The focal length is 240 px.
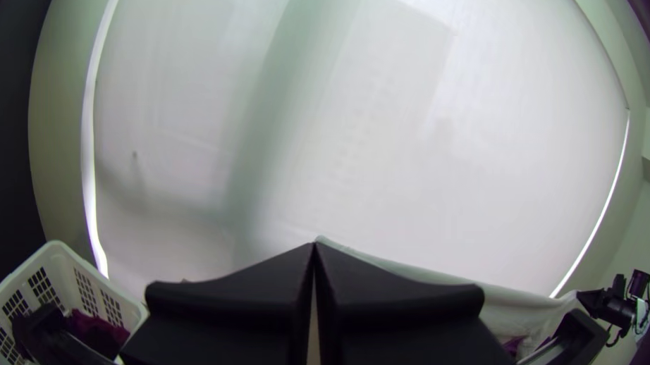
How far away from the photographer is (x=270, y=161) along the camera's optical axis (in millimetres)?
471

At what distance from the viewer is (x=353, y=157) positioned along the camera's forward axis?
472 millimetres

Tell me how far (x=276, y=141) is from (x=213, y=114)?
0.464 ft

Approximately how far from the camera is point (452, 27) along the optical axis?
1.193 ft

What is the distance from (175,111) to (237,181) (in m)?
0.205

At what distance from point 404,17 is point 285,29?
0.225m

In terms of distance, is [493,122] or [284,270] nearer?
[284,270]

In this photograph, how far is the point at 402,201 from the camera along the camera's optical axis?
50.4 cm

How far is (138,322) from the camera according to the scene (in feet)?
1.195

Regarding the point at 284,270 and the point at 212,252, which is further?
the point at 212,252

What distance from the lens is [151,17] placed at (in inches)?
13.36

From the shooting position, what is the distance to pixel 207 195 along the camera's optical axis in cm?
49.5

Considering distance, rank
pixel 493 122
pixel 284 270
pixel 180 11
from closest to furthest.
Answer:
pixel 284 270
pixel 180 11
pixel 493 122

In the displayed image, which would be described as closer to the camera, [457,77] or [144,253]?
[457,77]

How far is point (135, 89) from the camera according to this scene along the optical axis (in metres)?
0.398

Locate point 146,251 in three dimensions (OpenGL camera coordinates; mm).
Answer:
(-523, -204, -553)

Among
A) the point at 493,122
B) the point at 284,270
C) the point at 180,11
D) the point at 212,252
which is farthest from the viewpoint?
the point at 212,252

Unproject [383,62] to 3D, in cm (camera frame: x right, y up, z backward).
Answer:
(11.1, 22.2, -40.3)

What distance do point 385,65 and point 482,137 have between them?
0.265 m

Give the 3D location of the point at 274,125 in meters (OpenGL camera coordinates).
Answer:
(-0.095, 0.109, -0.446)

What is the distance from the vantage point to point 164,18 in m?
0.346

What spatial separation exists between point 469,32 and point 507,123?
0.220 m

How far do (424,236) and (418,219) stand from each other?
0.052 meters
